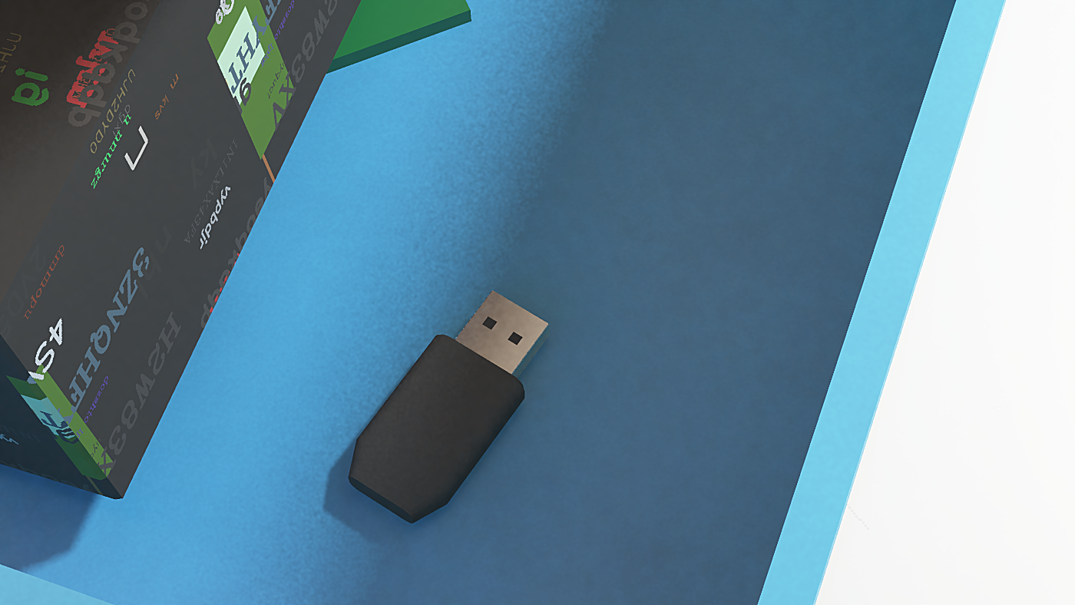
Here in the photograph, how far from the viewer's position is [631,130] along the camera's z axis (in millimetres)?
380

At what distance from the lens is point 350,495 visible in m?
0.350

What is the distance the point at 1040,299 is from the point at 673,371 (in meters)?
0.067

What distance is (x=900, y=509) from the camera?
35.1 centimetres

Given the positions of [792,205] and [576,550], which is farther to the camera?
[792,205]

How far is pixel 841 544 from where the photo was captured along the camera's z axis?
34.9 centimetres

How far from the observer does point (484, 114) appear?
38.3cm

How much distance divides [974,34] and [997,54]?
0.481 feet

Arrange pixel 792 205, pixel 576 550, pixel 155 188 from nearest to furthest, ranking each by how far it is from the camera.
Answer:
pixel 155 188
pixel 576 550
pixel 792 205

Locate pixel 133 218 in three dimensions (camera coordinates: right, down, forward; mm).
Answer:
(-62, -13, 319)

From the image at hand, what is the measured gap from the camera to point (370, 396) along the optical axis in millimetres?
358

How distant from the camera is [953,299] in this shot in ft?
1.209

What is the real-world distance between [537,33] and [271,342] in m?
0.079

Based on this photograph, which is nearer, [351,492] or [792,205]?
[351,492]

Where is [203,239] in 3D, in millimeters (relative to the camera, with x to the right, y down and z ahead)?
(-55, -10, 344)

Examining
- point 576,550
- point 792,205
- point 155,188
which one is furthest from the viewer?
point 792,205

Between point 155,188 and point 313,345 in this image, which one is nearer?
point 155,188

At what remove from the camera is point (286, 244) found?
14.62 inches

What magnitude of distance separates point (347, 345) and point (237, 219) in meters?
0.029

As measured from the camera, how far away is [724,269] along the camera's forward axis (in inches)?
14.46

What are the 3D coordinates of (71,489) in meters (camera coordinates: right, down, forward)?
(-0.079, 0.031, 0.351)

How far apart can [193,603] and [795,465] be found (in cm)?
10.2

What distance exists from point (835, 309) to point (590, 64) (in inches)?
2.60
